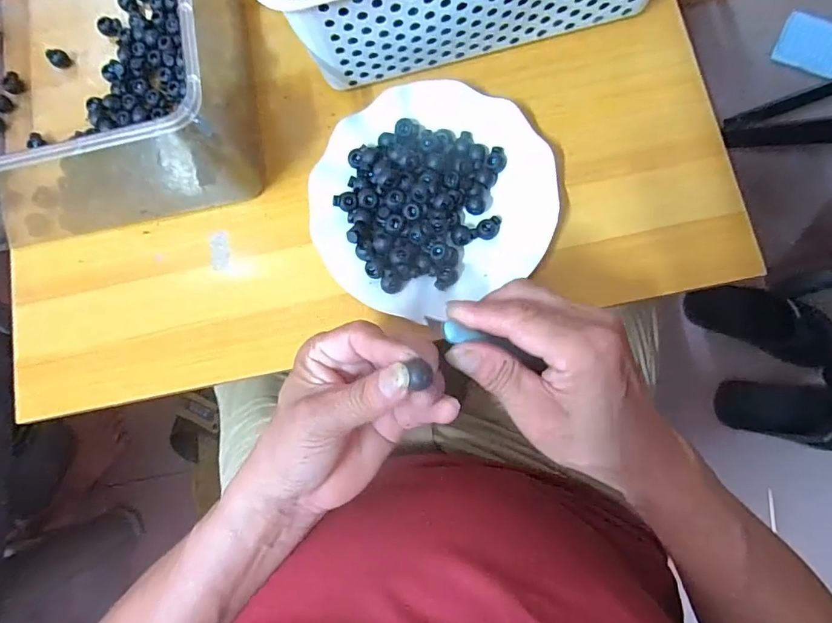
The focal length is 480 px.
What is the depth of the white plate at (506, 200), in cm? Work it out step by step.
Edge pixels: (308, 202), (560, 202)
Actual size ≈ 19.6 cm
Size in pixels = 560 - 308 = 252 px
Depth = focal length * actual size / size in pixels = 480 * 19.6 / 252 = 37.3 cm
